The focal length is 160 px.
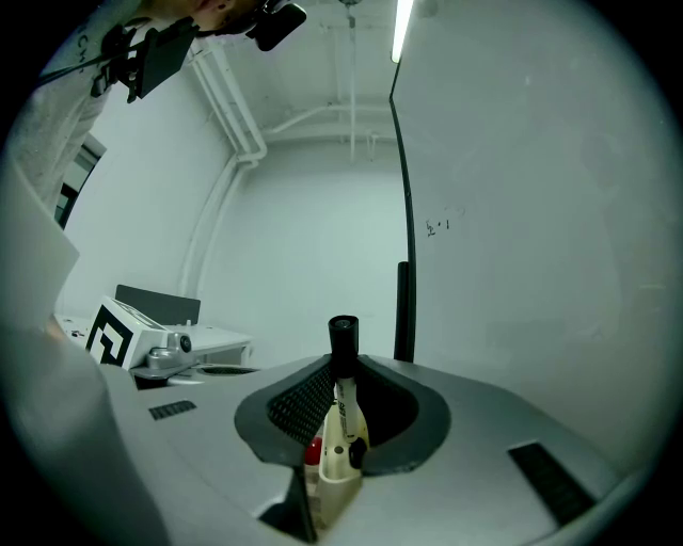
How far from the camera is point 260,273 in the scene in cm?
161.2

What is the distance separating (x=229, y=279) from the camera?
1.602 metres

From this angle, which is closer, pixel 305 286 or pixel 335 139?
pixel 305 286

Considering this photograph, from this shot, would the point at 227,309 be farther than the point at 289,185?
No

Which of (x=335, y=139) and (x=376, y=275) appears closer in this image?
(x=376, y=275)

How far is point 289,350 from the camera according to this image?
1.451 m

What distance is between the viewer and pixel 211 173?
56.47 inches

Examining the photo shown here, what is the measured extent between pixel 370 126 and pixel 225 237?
2350 millimetres

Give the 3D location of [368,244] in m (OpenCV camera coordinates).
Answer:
(0.268, -0.281, 1.651)

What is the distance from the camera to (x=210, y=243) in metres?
1.539

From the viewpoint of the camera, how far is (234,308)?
1535 millimetres

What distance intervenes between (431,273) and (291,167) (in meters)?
2.408

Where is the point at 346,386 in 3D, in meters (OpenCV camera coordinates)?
(0.002, 0.079, 0.097)

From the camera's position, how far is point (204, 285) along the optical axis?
1.532 m

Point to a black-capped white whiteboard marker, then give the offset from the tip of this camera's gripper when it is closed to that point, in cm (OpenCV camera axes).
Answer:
[344, 402], offset (0.8, 4.1, -0.9)

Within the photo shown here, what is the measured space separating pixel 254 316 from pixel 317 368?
1742 mm

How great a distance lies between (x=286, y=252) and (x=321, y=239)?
40.0 cm

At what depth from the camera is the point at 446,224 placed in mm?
151
